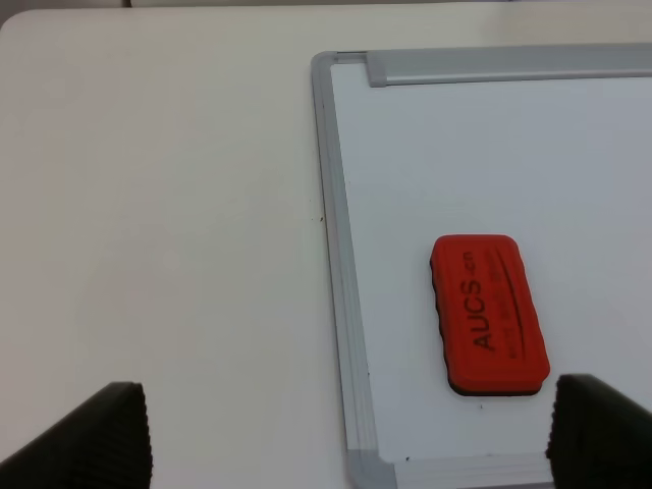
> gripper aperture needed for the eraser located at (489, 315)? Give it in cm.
Around 5.1 centimetres, I'd say.
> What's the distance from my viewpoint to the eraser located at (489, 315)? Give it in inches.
Its depth is about 13.0 inches.
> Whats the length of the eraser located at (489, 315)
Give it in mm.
Looks like 93 millimetres.
